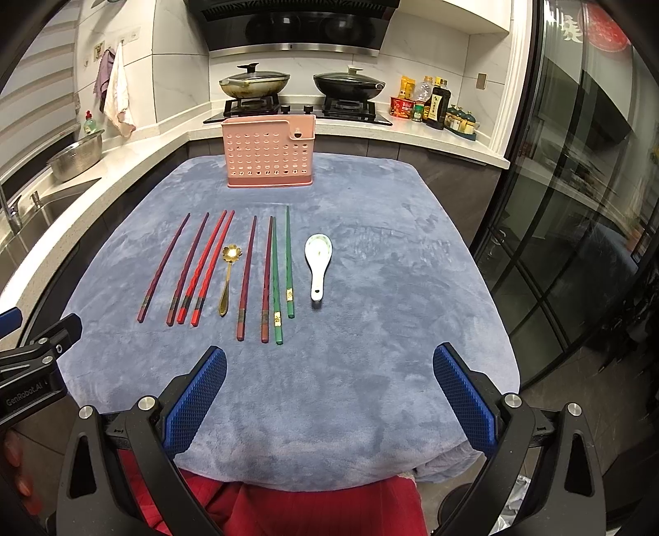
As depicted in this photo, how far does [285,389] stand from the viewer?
0.228 meters

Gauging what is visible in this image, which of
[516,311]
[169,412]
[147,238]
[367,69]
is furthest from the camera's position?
[367,69]

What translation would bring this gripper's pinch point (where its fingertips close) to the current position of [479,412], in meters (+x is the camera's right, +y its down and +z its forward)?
(0.049, 0.009, -0.063)

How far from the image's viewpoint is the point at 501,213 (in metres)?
1.019

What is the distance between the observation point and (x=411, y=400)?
8.89 inches

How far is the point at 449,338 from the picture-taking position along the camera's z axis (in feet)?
0.917

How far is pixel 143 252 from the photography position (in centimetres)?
34.4

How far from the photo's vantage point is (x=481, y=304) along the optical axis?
12.65 inches

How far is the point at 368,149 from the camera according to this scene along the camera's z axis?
846 millimetres

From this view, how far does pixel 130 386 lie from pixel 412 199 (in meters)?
0.586

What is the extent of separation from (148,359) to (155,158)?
25.17 inches

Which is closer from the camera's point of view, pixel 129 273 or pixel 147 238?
pixel 129 273

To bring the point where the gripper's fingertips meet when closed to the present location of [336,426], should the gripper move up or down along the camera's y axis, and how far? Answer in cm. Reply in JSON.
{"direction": "down", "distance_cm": 9.9}

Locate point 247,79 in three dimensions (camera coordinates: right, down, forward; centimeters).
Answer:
(-33.5, -79.7, 75.8)

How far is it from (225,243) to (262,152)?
0.691 feet

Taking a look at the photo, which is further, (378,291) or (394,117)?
(394,117)

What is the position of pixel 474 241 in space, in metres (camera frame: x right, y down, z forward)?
(0.755, -0.188, 1.184)

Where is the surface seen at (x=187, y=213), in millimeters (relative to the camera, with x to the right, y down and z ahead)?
(-277, -124, 426)

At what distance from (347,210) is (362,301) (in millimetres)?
211

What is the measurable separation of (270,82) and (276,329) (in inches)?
40.57

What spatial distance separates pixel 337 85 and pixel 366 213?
0.762 m

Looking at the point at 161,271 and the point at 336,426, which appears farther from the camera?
the point at 161,271

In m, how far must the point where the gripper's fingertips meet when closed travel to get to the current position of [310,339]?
0.147

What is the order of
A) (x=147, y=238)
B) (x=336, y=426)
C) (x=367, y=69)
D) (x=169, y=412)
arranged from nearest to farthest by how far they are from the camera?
(x=169, y=412) → (x=336, y=426) → (x=147, y=238) → (x=367, y=69)

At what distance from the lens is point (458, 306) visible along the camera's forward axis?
318mm

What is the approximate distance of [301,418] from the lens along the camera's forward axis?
20.9cm

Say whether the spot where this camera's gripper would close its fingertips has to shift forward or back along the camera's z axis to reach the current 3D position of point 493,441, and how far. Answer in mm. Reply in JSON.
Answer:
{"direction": "back", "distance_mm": 74}
